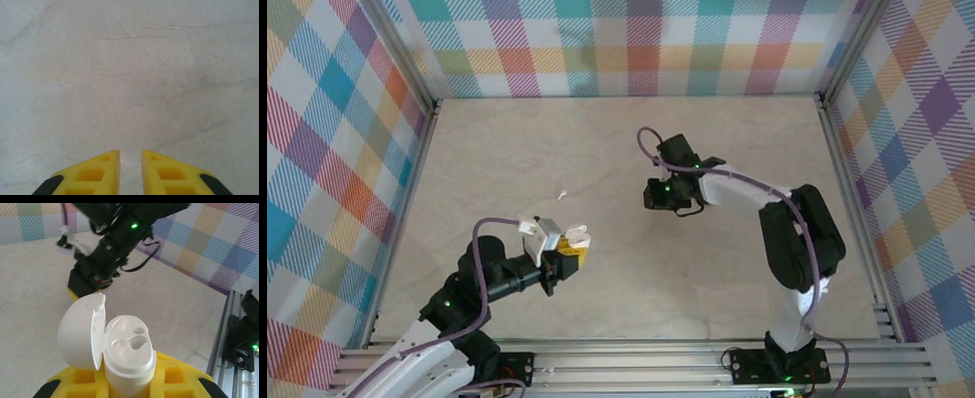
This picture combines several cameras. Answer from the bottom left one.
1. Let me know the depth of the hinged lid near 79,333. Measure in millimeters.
approximately 58 mm
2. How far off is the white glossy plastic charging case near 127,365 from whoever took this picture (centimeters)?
approximately 5.9 cm
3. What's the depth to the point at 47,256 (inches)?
approximately 21.2 in
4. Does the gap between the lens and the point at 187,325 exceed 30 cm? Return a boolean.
true
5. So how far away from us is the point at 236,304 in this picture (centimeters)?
approximately 59.4 cm
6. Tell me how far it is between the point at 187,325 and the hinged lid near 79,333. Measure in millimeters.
approximately 431 mm
